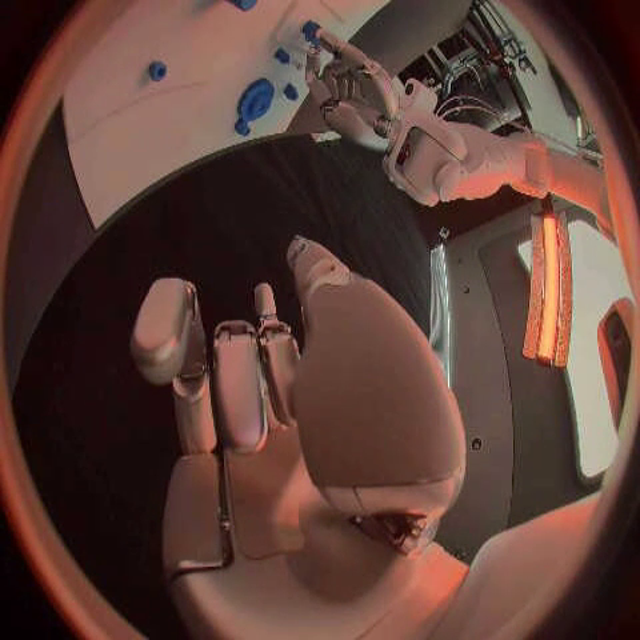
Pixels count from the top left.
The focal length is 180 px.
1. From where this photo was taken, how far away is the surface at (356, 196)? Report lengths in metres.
Roughly 1.187 m.
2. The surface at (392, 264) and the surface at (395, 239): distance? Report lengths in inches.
Roughly 11.5 in.
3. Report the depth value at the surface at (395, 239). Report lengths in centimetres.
Roughly 145.8 cm.
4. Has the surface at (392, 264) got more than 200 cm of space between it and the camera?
No.
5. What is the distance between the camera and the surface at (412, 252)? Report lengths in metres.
Roughly 1.684 m.
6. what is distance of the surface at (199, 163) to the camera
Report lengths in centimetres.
Roughly 19.9 cm.
